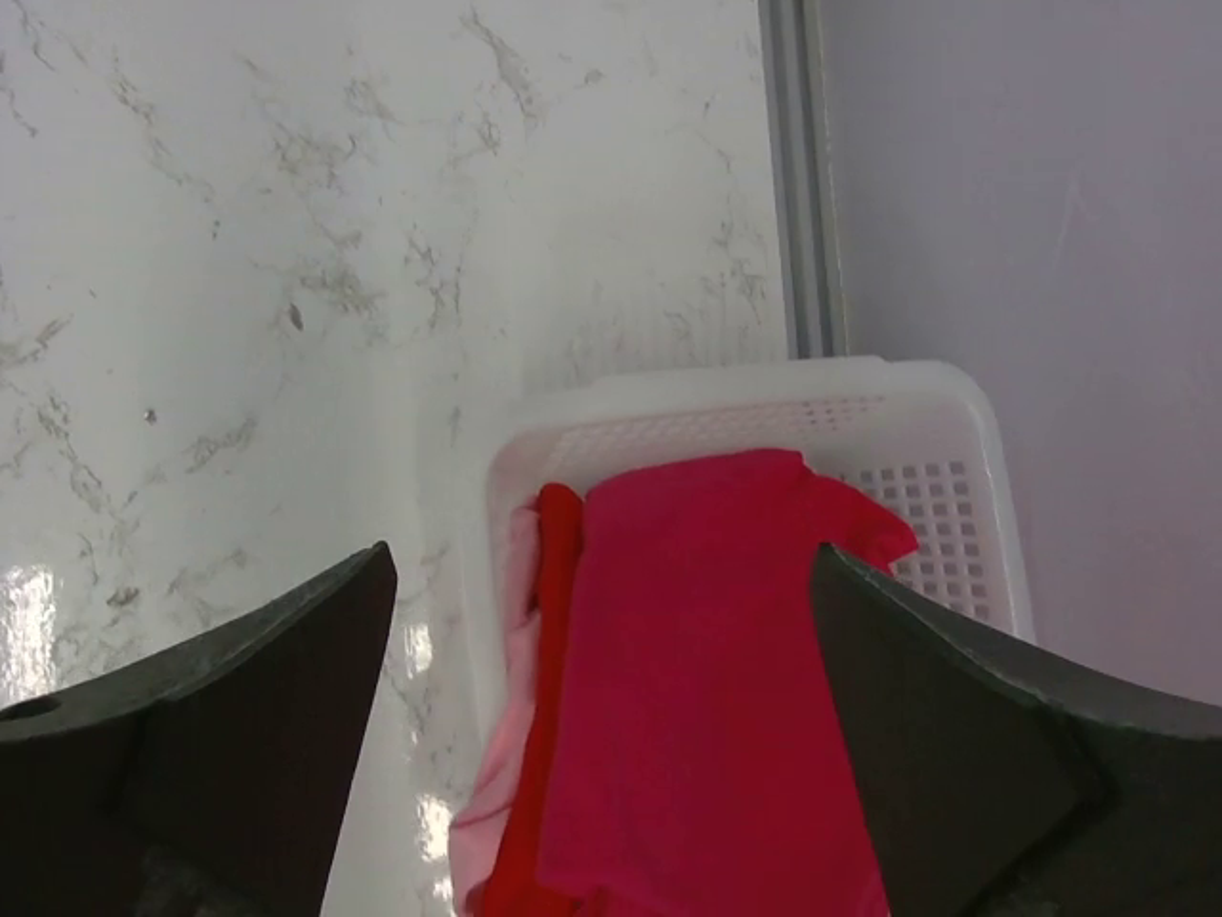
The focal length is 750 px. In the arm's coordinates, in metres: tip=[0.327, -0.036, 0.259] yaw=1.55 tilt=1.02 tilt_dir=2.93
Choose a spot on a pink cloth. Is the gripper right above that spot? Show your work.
Pink cloth: at (478, 830)
Going straight down, the gripper lands at: (489, 559)
Gap right in the image ≈ -0.007 m
Gap up in the image ≈ -0.090 m
Image right, in the arm's axes = (cos(yaw), sin(yaw)) = (cos(1.55), sin(1.55)) = (0.021, 1.000)
Image up, in the arm's axes = (-sin(yaw), cos(yaw)) = (-1.000, 0.021)
Move = gap right × image right + gap up × image up = -0.007 × (0.021, 1.000) + (-0.090) × (-1.000, 0.021) = (0.090, -0.009) m
New position = tip + move = (0.327, -0.036) + (0.090, -0.009) = (0.417, -0.045) m
Distance to move = √(0.090² + (-0.009)²) = 0.090 m
Lined up (within 0.02 m)? 0.090 ≥ 0.02, so no
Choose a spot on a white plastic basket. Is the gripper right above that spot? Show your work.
White plastic basket: at (905, 430)
Going straight down, the gripper lands at: (489, 559)
Gap right in the image ≈ 0.221 m
Gap up in the image ≈ 0.064 m
Image right, in the arm's axes = (cos(yaw), sin(yaw)) = (cos(1.55), sin(1.55)) = (0.021, 1.000)
Image up, in the arm's axes = (-sin(yaw), cos(yaw)) = (-1.000, 0.021)
Move = gap right × image right + gap up × image up = 0.221 × (0.021, 1.000) + 0.064 × (-1.000, 0.021) = (-0.059, 0.222) m
New position = tip + move = (0.327, -0.036) + (-0.059, 0.222) = (0.268, 0.186) m
Distance to move = √((-0.059)² + 0.222²) = 0.230 m
Lined up (within 0.02 m)? 0.230 ≥ 0.02, so no
